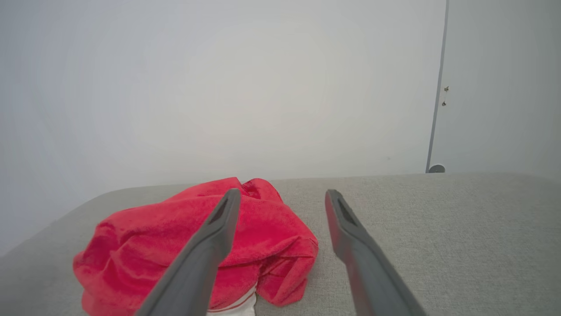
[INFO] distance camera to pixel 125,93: 66.4 cm
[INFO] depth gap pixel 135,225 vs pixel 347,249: 12.1 cm
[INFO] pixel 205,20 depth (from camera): 54.2 cm
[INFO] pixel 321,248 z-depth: 27.7 cm
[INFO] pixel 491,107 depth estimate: 55.3 cm
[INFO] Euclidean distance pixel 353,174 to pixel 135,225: 56.5 cm
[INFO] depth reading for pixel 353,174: 64.3 cm
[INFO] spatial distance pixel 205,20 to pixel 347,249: 63.2 cm
